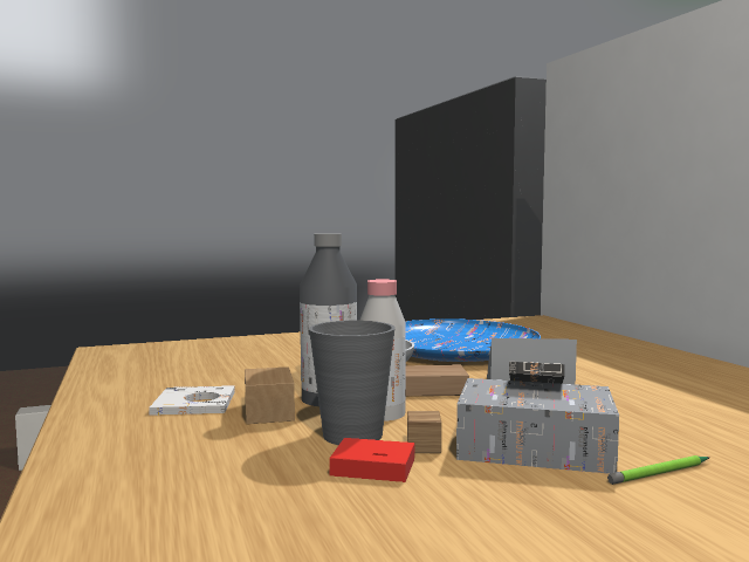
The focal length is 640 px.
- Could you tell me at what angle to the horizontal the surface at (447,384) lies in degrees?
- Approximately 90 deg
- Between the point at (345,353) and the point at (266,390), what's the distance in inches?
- Approximately 4.8in
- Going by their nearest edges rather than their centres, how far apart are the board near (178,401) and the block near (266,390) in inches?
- Approximately 0.7in
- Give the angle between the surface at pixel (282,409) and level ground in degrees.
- Approximately 90 deg
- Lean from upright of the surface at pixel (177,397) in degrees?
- Approximately 89 deg
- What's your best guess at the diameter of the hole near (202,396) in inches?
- Approximately 1.5in
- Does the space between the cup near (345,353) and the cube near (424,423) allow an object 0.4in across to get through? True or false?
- True
